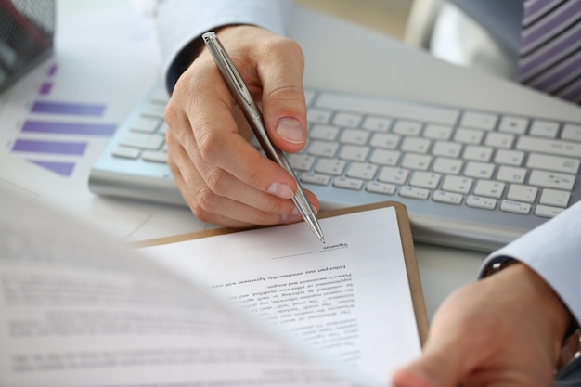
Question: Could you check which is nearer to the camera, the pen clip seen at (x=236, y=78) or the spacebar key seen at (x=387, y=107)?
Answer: The pen clip, by the look of it.

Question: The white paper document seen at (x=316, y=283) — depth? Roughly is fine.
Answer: The depth is 0.62 meters.

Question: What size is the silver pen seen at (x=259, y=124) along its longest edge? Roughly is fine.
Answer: I'd put the silver pen seen at (x=259, y=124) at 0.15 meters.

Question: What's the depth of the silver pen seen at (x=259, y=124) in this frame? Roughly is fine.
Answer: The camera is 0.65 meters from the silver pen seen at (x=259, y=124).

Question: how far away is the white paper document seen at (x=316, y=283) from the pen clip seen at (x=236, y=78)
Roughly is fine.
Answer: About 0.14 meters, straight-line.

